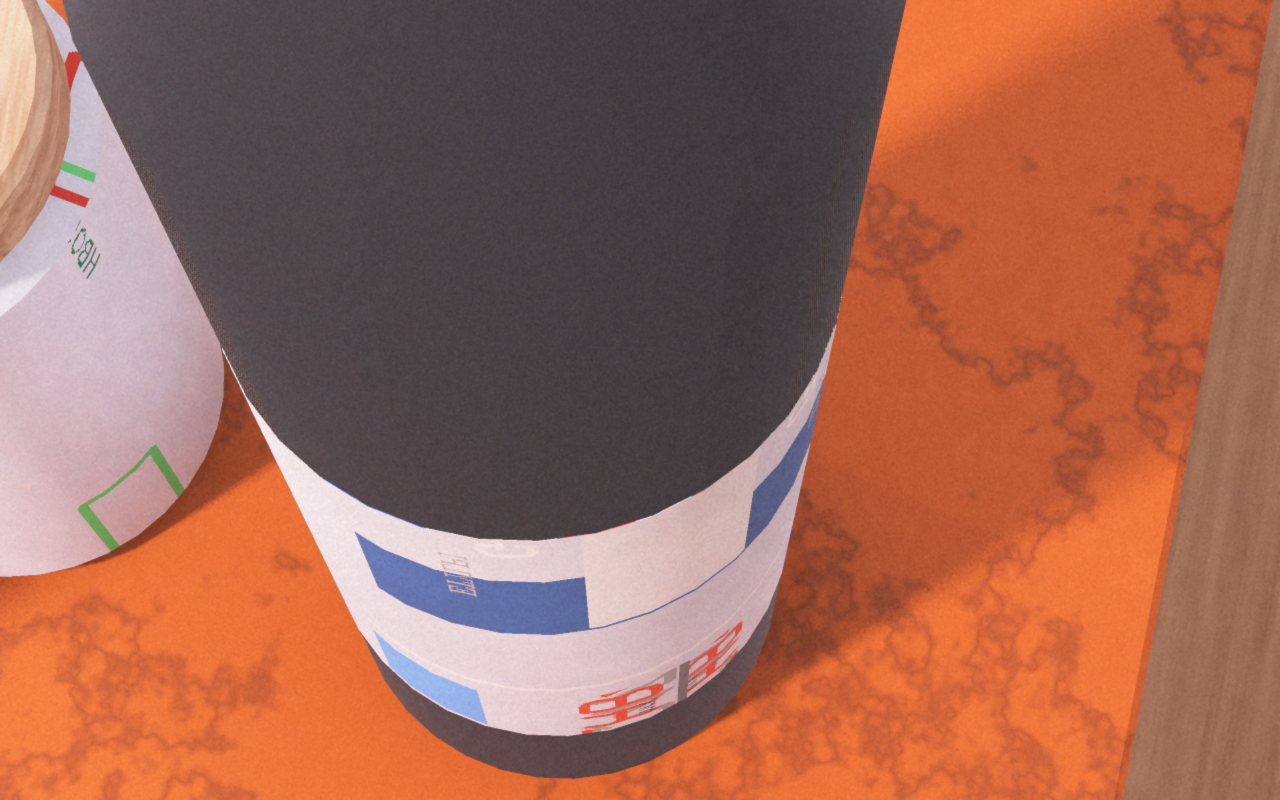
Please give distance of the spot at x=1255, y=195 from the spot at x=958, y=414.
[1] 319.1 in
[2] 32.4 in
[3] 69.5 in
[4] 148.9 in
2

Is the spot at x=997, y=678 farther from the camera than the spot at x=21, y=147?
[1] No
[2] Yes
2

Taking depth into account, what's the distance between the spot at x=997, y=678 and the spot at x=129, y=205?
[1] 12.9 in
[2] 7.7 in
2

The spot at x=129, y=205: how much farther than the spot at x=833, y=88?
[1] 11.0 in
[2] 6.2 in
2

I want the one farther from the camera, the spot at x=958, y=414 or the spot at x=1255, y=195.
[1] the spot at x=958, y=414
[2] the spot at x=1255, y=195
2

